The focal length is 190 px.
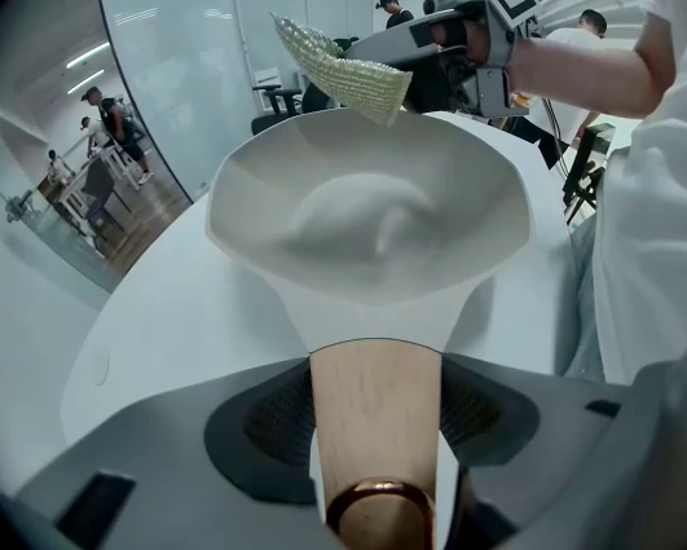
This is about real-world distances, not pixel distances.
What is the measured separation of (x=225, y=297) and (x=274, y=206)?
125mm

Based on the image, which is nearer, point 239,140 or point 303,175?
point 303,175

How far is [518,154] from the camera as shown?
34.5 centimetres

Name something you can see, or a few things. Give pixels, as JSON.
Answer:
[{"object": "scrubber", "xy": [344, 73]}]

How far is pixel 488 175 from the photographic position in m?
0.174

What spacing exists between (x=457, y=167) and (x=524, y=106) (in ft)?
0.371

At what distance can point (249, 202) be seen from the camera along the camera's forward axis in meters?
0.208

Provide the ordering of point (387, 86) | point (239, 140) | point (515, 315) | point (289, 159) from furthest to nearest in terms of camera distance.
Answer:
1. point (239, 140)
2. point (289, 159)
3. point (515, 315)
4. point (387, 86)

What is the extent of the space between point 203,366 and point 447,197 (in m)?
0.350

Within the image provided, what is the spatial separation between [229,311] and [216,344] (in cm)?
3.8

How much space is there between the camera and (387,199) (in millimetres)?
256

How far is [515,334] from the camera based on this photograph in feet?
0.528

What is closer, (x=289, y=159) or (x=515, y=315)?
(x=515, y=315)

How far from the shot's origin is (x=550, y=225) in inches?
8.74

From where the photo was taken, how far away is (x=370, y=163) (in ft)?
0.895

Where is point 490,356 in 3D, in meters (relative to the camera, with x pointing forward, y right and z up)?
(0.157, 0.145, -0.086)

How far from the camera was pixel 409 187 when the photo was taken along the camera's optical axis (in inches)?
10.30

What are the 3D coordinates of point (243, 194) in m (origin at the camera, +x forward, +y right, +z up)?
(0.203, -0.115, 0.089)
